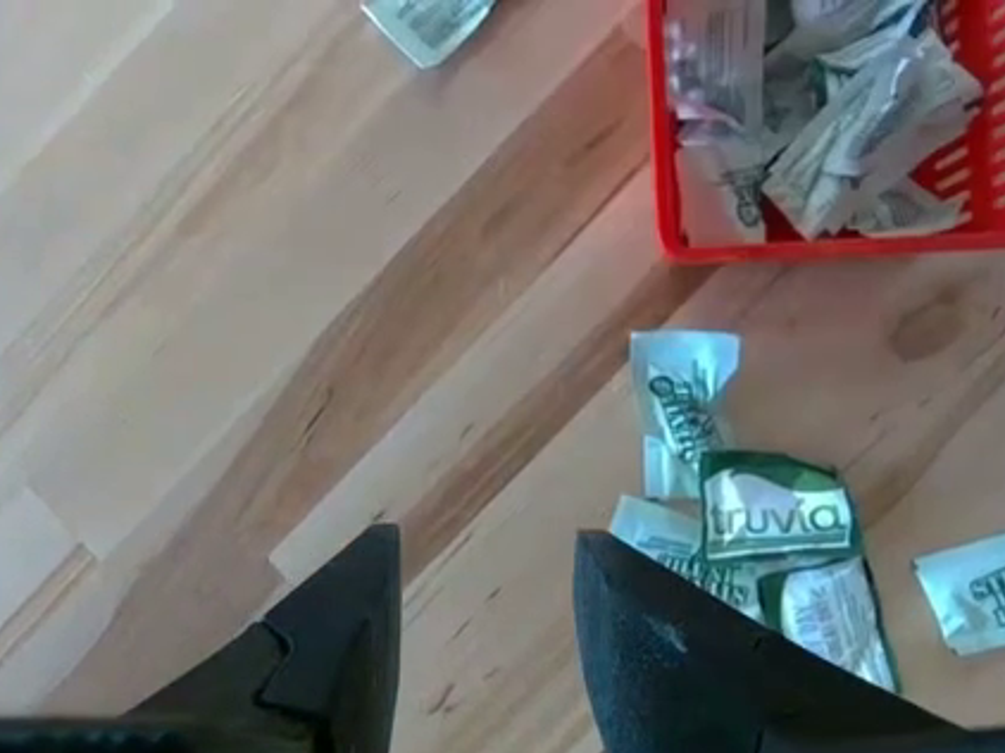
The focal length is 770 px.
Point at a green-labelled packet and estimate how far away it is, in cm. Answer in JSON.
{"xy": [779, 511], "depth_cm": 25.9}
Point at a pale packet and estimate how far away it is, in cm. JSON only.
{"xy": [663, 532], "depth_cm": 26.7}
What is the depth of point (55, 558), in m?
0.29
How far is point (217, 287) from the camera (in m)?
0.29
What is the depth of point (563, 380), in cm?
27.7
